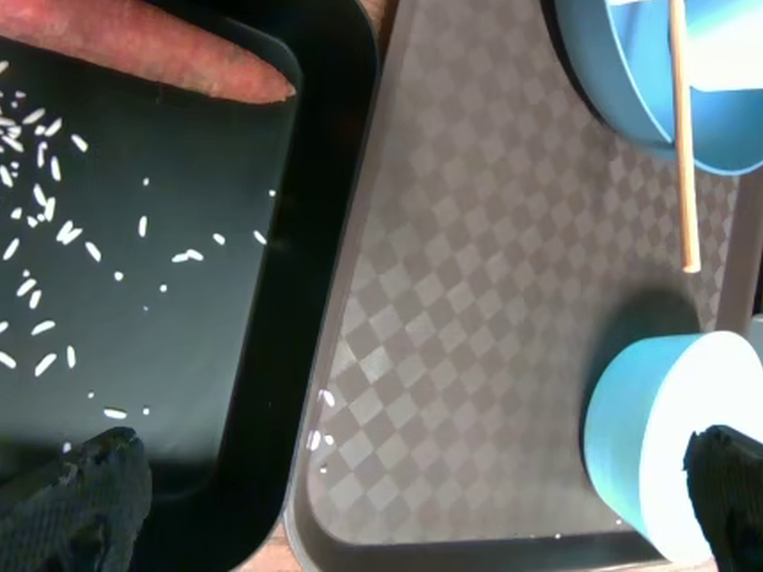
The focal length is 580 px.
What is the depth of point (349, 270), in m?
0.225
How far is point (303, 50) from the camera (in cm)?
20.3
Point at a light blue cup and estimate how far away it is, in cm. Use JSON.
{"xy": [680, 385], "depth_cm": 27.4}
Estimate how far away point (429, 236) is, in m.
0.245
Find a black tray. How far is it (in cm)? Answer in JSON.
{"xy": [204, 351], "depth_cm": 19.5}
